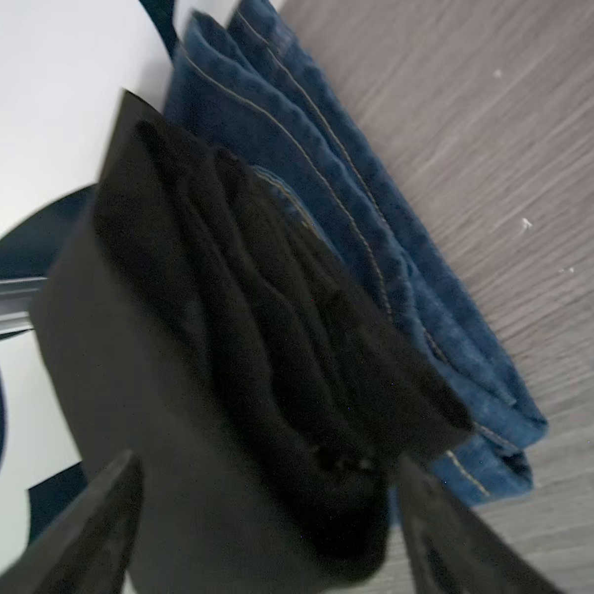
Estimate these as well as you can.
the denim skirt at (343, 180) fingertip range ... 11.4cm
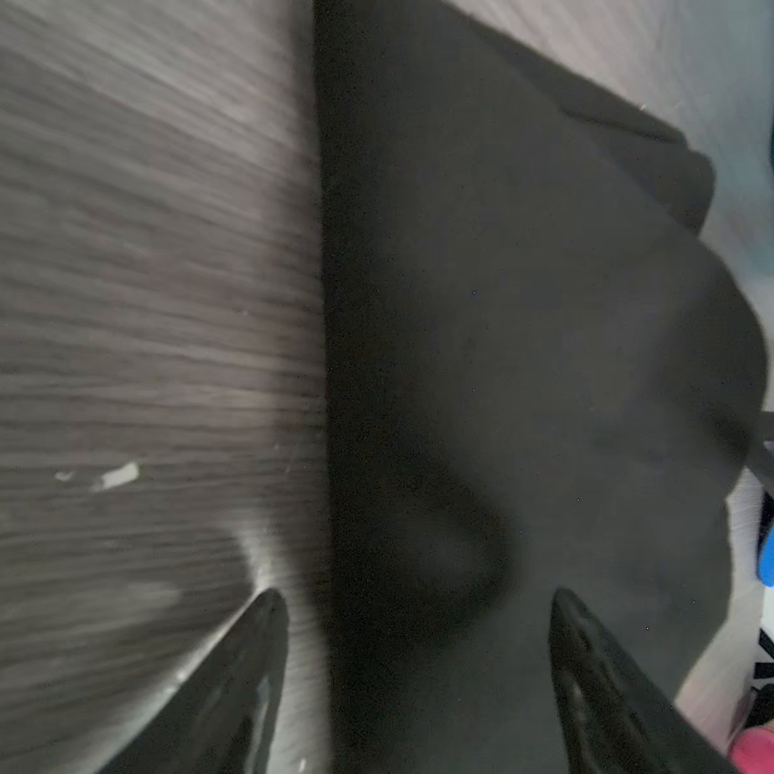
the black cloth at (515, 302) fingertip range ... 7.2cm
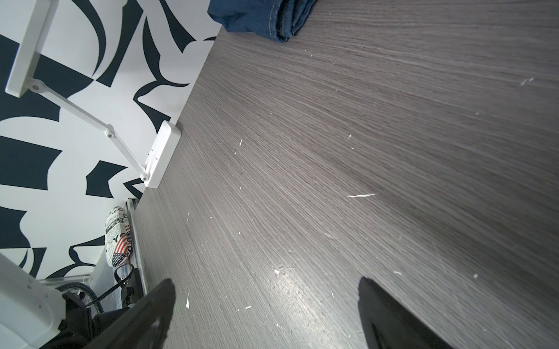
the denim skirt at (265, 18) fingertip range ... 31.2cm
